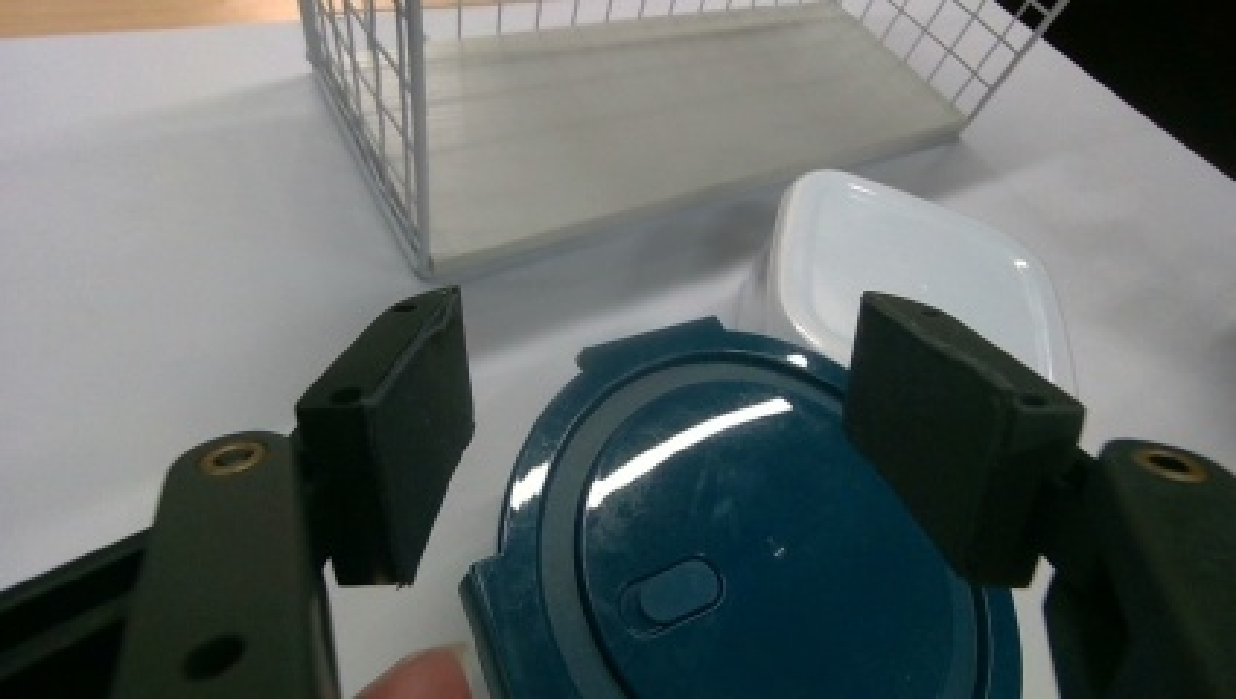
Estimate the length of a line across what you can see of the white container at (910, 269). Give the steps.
Actual size ≈ 13.0 cm
Opposite edges: (770, 242), (1068, 344)
Size in the image = sqrt((1068 - 770)^2 + (344 - 242)^2) = 315 px
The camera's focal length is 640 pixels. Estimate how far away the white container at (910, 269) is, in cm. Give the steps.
Depth = focal length * actual size / size in the image = 640 * 13.0 / 315 = 26.4 cm
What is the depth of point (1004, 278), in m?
0.270
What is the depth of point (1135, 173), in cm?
48.3
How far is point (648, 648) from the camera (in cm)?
15.1
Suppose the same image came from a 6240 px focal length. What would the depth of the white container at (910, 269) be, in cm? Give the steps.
Depth = focal length * actual size / size in the image = 6240 * 13.0 / 315 = 257.5 cm
